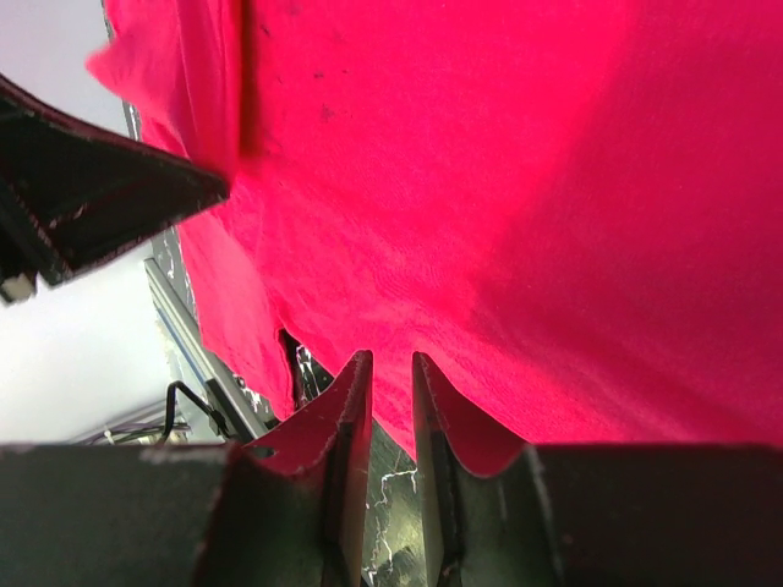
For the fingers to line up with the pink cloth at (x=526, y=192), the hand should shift 36 mm right.
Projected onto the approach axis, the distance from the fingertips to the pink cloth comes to 22 mm.
